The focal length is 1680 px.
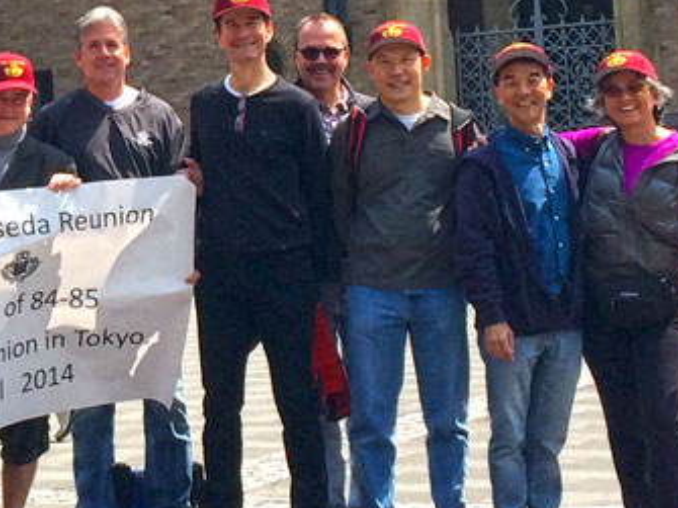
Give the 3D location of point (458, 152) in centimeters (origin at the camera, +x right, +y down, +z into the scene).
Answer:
(44, -38, 631)

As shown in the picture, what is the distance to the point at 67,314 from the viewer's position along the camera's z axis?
6.56 m

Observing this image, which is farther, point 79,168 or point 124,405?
point 124,405

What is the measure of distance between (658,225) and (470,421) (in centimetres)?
363

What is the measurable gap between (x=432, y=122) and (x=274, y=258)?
2.55 feet

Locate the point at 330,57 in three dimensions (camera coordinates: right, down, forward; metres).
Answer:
(-0.03, -0.77, 6.59)

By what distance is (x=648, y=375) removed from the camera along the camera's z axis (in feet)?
19.7

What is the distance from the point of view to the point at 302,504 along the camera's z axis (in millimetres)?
6209

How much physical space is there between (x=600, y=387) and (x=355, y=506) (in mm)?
1120

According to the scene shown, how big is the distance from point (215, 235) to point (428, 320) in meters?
0.85

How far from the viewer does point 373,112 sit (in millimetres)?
6276

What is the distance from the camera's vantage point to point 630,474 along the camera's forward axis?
6.19 metres

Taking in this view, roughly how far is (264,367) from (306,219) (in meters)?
6.86

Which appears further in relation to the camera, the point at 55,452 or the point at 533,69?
the point at 55,452

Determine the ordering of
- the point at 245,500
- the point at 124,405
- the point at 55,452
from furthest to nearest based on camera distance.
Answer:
the point at 124,405, the point at 55,452, the point at 245,500

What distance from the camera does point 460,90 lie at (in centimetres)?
2434

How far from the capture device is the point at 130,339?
21.7 ft

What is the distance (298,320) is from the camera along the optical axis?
625 cm

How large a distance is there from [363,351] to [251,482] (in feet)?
6.17

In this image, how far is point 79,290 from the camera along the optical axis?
657cm

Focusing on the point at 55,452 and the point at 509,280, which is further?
the point at 55,452

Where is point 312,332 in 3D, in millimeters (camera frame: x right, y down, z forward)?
(-99, 295, 6308)

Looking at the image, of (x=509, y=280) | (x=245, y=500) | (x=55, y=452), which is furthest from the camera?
(x=55, y=452)
